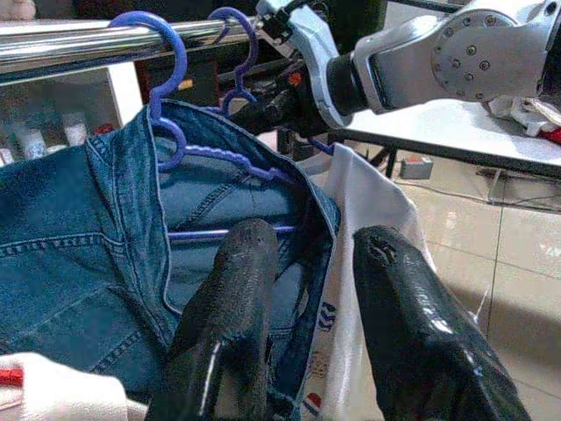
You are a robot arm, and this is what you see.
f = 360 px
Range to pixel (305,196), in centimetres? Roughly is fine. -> Approximately 29 centimetres.
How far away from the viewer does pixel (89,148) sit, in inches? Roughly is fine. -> Approximately 9 inches.
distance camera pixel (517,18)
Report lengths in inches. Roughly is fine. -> Approximately 8 inches.
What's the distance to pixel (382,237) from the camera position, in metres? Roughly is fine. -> Approximately 0.08 metres.
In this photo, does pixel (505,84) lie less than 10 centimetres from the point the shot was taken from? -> No.
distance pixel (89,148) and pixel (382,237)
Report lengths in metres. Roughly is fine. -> Approximately 0.21 metres.
